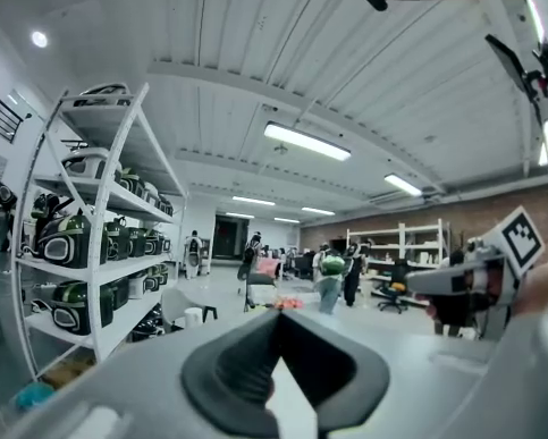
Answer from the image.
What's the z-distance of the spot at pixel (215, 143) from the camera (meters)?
approx. 2.749 meters
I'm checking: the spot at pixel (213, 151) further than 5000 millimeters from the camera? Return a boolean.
false
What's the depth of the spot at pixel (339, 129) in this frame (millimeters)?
approx. 1873 millimeters
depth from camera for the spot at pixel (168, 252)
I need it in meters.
approx. 1.977 meters
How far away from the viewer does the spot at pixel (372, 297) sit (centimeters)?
approx. 391.2 centimeters
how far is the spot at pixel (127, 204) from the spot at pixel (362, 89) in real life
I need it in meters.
approx. 2.433 meters
